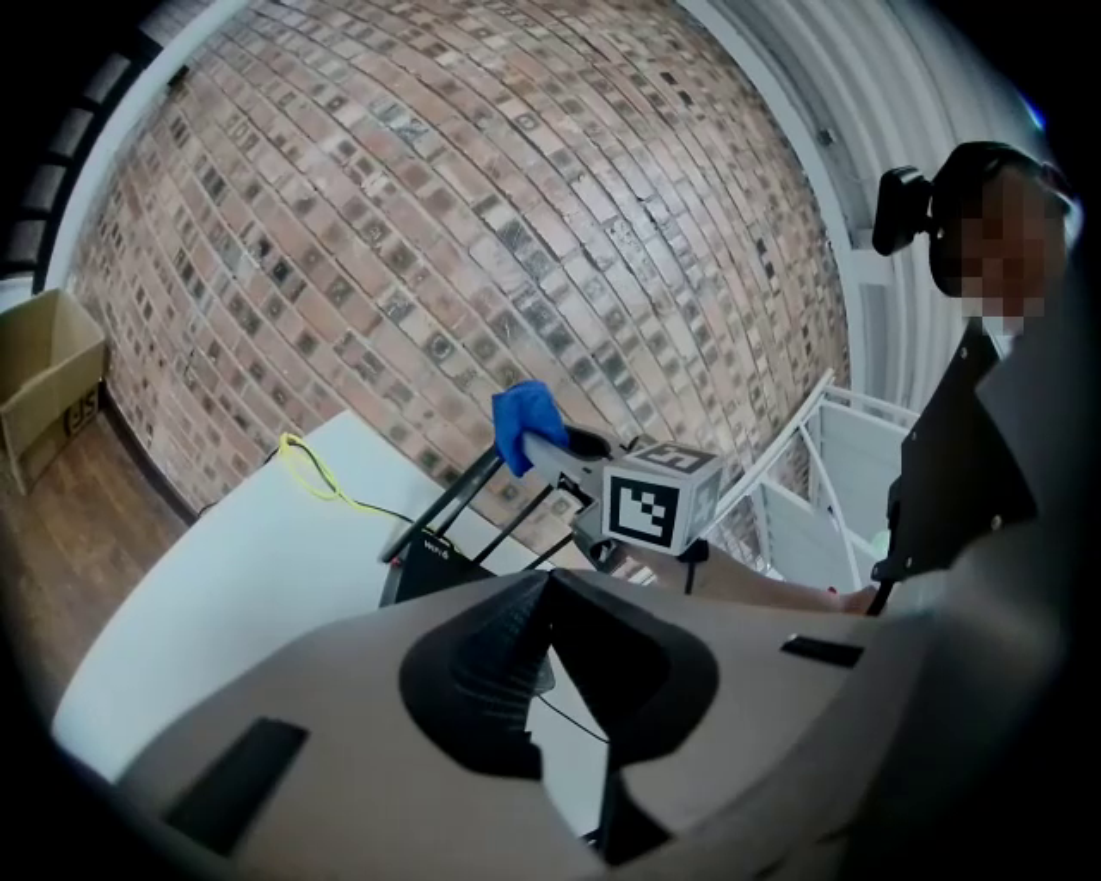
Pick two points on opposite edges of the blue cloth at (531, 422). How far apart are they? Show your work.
True size ≈ 7.6 cm
Endpoints: (495, 441), (555, 411)
Size in pixels = √((555 - 495)² + (441 - 411)²) = 67 px
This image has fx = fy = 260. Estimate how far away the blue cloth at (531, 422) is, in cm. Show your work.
Distance = focal length · true size / size in pixels = 260 · 7.6 / 67 = 29.5 cm
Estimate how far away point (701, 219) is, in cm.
47.0
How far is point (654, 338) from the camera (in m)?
0.550
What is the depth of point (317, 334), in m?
0.377
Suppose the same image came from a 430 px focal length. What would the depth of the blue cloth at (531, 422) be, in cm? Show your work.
Distance = focal length · true size / size in pixels = 430 · 7.6 / 67 = 48.8 cm
